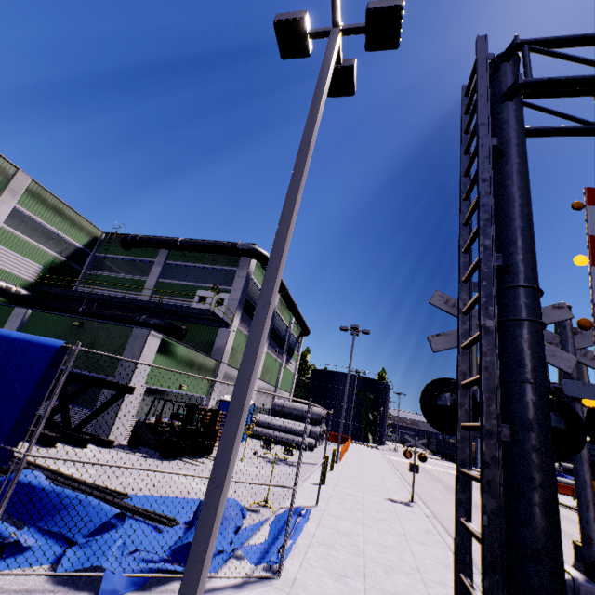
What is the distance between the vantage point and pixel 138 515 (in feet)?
21.1

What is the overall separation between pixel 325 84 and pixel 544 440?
5.88m

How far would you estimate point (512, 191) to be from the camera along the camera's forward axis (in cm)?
390

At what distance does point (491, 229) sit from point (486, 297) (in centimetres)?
89

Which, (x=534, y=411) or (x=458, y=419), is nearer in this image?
(x=534, y=411)

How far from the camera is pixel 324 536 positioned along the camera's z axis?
7590mm

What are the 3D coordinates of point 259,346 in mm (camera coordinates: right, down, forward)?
(-448, 581, 3539)

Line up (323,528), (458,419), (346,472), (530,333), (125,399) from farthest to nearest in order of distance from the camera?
(346,472) → (125,399) → (323,528) → (458,419) → (530,333)

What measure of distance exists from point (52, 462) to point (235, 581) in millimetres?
7647

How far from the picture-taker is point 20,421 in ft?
15.5

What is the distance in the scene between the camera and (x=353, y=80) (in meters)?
6.52

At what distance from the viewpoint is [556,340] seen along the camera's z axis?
15.2ft

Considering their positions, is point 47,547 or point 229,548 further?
point 229,548

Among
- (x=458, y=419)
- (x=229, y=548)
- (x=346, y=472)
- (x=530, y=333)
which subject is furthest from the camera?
(x=346, y=472)

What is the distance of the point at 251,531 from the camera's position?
723 centimetres

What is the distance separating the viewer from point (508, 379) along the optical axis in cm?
313

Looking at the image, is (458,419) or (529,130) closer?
(458,419)

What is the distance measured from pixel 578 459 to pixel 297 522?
6.80 metres

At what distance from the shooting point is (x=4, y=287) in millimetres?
20734

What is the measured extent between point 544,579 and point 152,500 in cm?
833

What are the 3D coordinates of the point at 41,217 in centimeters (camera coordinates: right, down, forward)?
(-2046, -642, 2377)

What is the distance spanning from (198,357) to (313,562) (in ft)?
47.6

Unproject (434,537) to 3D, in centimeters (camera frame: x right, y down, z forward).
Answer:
(435, 762, 944)
